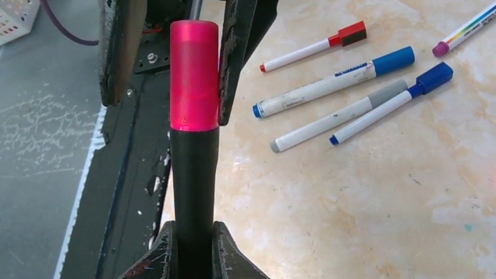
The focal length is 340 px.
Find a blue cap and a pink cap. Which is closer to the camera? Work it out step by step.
Blue cap: pixel (398, 59), depth ≈ 28.4 cm
Pink cap: pixel (194, 34), depth ≈ 9.6 cm
Comparison: 9.6 < 28.4
Closer to the camera: pink cap
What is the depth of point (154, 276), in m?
0.087
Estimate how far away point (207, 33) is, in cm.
9.7
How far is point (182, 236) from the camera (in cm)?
11.9
